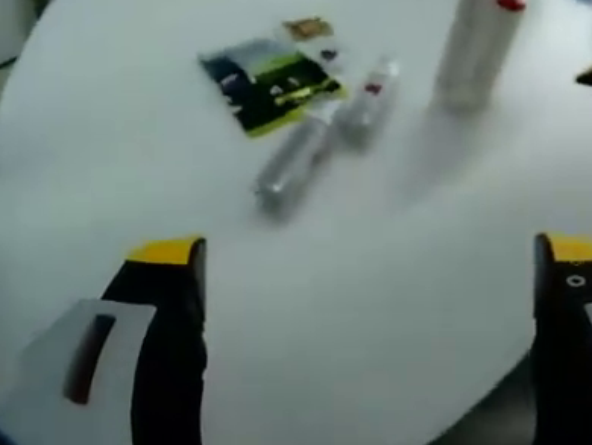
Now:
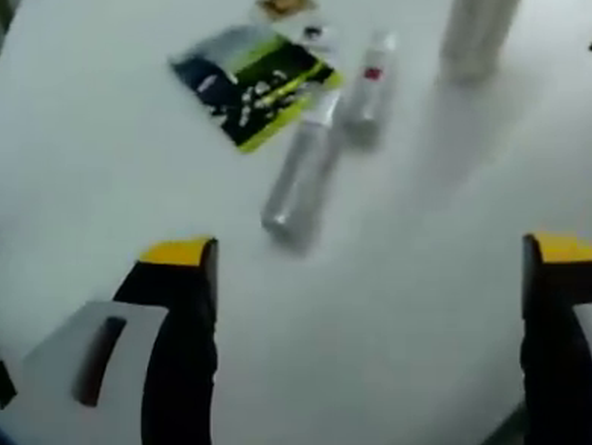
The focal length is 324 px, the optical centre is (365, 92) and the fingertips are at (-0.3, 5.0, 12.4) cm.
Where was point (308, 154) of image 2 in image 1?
[307, 143]
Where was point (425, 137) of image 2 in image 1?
[414, 147]
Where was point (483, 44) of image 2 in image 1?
[476, 78]
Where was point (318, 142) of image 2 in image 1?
[317, 134]
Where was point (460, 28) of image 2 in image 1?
[454, 60]
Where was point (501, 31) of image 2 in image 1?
[494, 67]
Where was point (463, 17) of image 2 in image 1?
[457, 51]
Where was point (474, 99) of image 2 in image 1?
[467, 126]
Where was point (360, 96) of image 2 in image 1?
[360, 104]
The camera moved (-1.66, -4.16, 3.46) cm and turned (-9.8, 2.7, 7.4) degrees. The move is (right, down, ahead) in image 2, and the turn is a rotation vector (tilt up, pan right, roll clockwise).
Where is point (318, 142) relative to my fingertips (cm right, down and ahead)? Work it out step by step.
Same point in image 1: (317, 134)
Lens distortion: small
Without the rotation = (317, 134) rotated by (9.8, -2.7, -7.4) degrees = (304, 85)
Shift in y = 85 - 142 = -57 px
Pixels from centre = 85 - 92 = -7 px
Depth = (focal length × move down - pixels from centre × move ahead) / shift = (324 × (-4.16) - (-7) × 3.46) / (-57) = (-1347.84 - (-24.22)) / (-57) = -1323.62 / (-57) = 23.2 cm
Right of the camera = (x - centre x) × depth / focal length = (318 - 365) × 23.2 / 324 = -3.4 cm
Down from the camera = (y - centre y) × depth / focal length = (142 - 92) × 23.2 / 324 = 3.6 cm
Offset = (right, down, depth) - fingertips = (-3.4, 3.6, 23.2) - (-0.3, 5.0, 12.4) = (-3.1, -1.4, 10.8) cm
Between the fingers? no
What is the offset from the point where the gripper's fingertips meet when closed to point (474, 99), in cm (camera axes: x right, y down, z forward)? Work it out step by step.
Same point in image 1: (467, 126)
Lens distortion: small
Without the rotation = (467, 126) rotated by (9.8, -2.7, -7.4) degrees = (450, 58)
Shift in y = 58 - 99 = -41 px
Pixels from centre = 58 - 92 = -34 px
Depth = (focal length × move down - pixels from centre × move ahead) / shift = (324 × (-4.16) - (-34) × 3.46) / (-41) = (-1347.84 - (-117.64)) / (-41) = -1230.2 / (-41) = 30.0 cm
Right of the camera ≈ 10.5 cm
Down from the camera ≈ 0.7 cm
Offset = (right, down, depth) - fingertips = (10.5, 0.7, 30.0) - (-0.3, 5.0, 12.4) = (10.8, -4.3, 17.6) cm
Between the fingers? no
